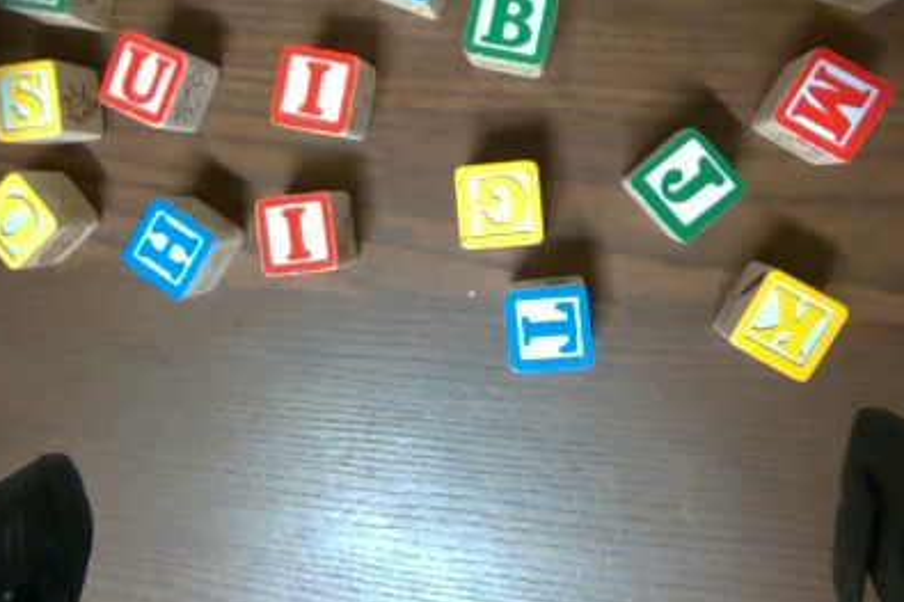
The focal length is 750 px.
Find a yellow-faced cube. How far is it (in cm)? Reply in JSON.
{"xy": [497, 188], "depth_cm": 27.0}
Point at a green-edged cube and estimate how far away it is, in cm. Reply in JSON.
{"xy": [518, 1], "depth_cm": 26.6}
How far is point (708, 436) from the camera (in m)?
0.29
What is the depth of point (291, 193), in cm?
31.3
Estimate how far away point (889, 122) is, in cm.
27.6
